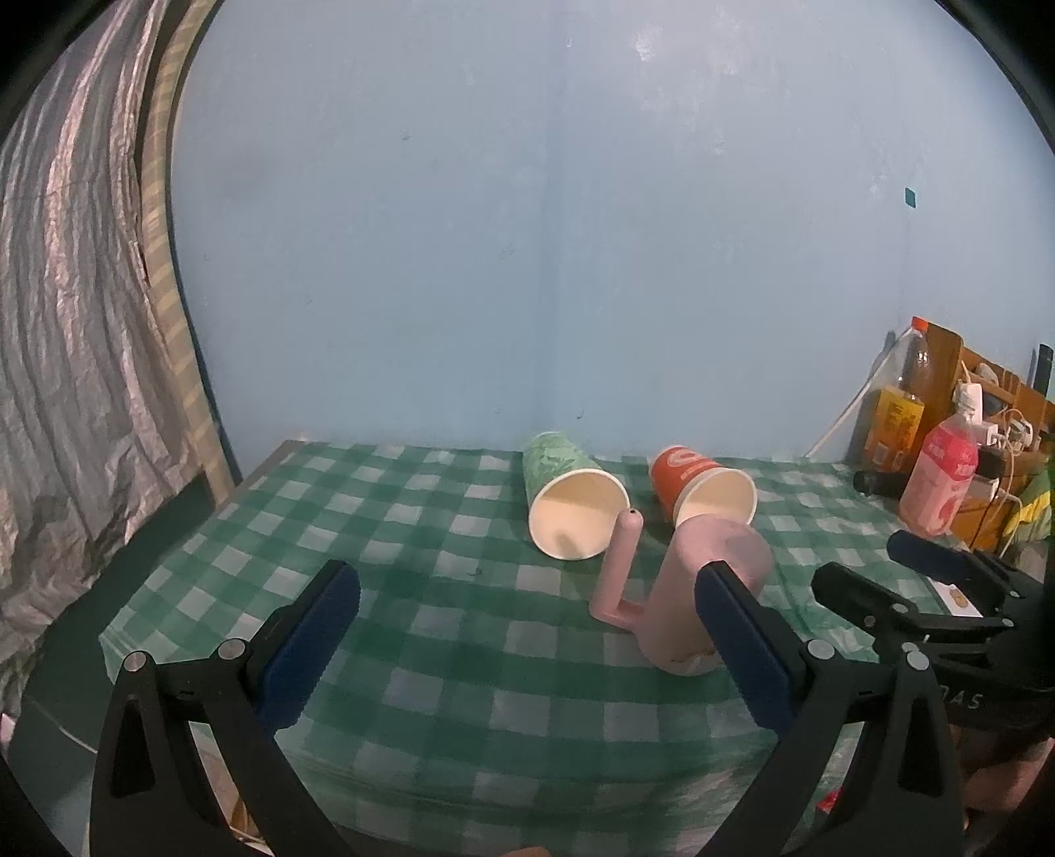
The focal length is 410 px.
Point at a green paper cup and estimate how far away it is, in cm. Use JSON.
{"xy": [577, 501], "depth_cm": 36.9}
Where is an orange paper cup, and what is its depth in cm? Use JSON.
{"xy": [690, 483], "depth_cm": 33.3}
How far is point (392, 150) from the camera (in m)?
0.355
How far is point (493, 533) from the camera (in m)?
0.368
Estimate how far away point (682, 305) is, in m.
0.437
